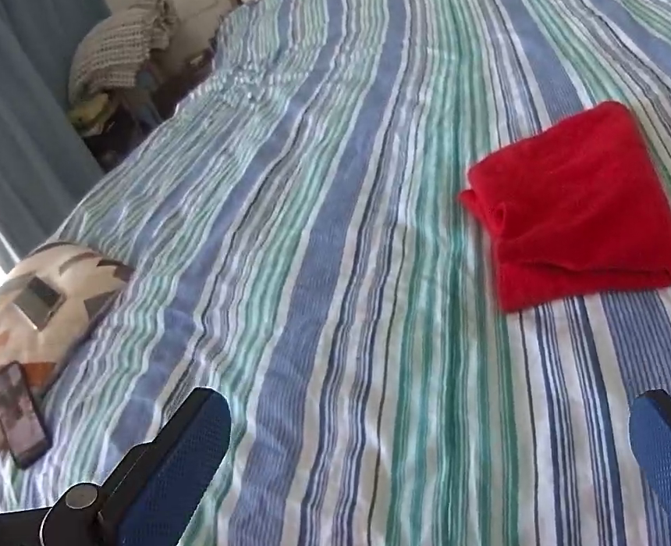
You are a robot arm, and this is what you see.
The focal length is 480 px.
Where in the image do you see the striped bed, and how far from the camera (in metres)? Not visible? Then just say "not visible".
[402, 173], 0.62 meters
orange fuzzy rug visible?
no
